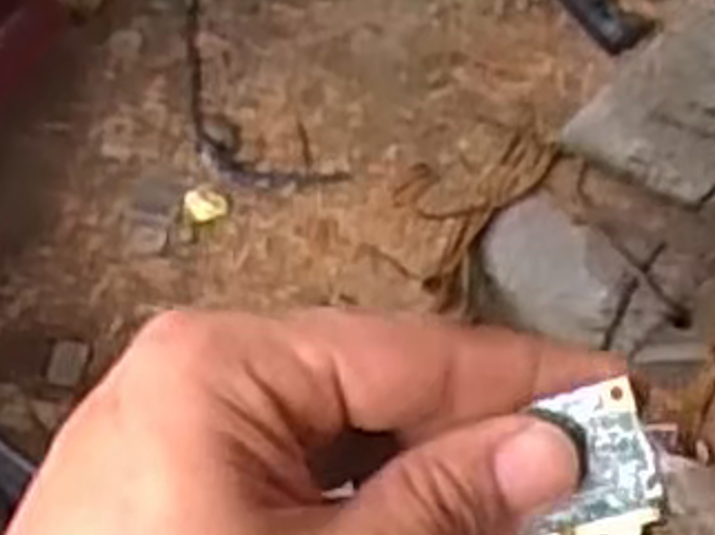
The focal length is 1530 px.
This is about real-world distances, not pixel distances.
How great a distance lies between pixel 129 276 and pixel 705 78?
45.3 centimetres

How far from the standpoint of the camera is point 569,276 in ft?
1.657

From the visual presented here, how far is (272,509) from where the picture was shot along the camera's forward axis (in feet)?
0.809

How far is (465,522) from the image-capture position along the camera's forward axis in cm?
25.9

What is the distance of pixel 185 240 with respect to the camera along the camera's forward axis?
0.926 meters

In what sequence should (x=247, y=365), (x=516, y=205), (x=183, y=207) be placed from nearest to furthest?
(x=247, y=365), (x=516, y=205), (x=183, y=207)

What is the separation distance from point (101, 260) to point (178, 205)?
0.058 metres

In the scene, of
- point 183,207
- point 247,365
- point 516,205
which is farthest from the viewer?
point 183,207

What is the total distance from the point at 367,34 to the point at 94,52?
0.174m

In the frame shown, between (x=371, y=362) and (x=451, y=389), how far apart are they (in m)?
0.016

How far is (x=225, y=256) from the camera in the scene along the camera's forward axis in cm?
91.9

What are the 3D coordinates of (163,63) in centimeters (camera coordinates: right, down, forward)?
(-12.4, -13.0, 100.0)

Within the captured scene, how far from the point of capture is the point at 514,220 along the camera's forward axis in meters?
0.515

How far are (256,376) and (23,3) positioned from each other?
0.792 metres

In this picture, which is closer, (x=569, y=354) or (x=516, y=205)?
(x=569, y=354)

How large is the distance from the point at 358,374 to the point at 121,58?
2.522 feet

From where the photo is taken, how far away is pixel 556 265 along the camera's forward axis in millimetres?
508

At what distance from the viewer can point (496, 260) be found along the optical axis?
0.509m

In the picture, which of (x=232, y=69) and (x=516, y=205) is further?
(x=232, y=69)

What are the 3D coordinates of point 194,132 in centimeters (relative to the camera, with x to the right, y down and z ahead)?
(-10.1, -8.4, 97.2)

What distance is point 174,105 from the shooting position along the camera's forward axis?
98.3 centimetres

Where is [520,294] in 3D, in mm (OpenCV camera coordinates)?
(54, 9, 503)

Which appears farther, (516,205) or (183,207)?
(183,207)
